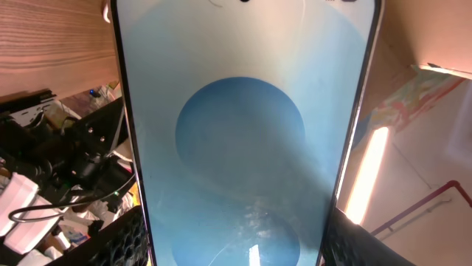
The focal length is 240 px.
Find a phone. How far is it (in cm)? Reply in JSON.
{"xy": [243, 69], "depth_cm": 6.8}
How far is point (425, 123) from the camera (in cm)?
222.3
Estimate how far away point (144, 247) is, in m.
0.093
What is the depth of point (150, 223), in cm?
8.7
